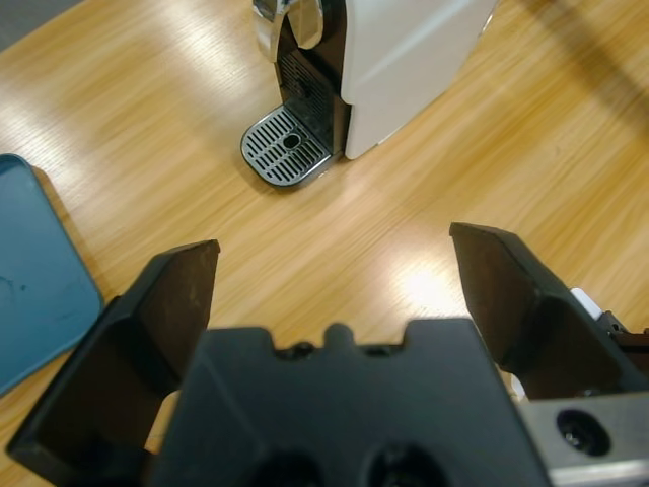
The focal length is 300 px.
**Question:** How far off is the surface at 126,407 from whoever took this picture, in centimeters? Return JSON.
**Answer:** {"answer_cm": 7.3}

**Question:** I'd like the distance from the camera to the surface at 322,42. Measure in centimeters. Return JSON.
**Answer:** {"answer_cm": 20.8}

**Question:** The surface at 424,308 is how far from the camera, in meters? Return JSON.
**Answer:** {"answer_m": 0.324}

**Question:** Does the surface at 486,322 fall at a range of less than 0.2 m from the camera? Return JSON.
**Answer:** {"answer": true}

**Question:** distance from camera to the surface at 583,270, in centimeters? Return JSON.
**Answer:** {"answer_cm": 34.1}

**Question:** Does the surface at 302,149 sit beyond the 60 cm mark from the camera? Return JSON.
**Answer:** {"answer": false}

